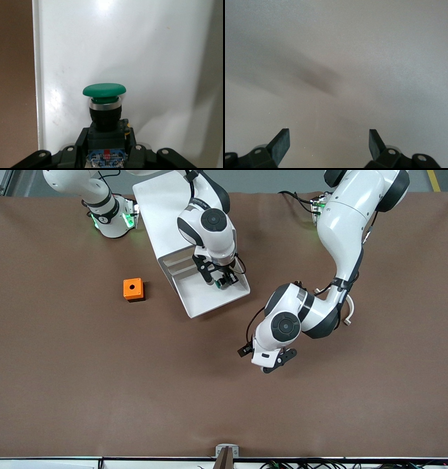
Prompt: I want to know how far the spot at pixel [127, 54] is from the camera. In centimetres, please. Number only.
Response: 15.8

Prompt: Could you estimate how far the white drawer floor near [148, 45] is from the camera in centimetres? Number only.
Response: 15.5

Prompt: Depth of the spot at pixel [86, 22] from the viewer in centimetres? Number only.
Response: 15.3

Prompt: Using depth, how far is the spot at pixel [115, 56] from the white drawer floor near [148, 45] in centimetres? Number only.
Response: 3.6

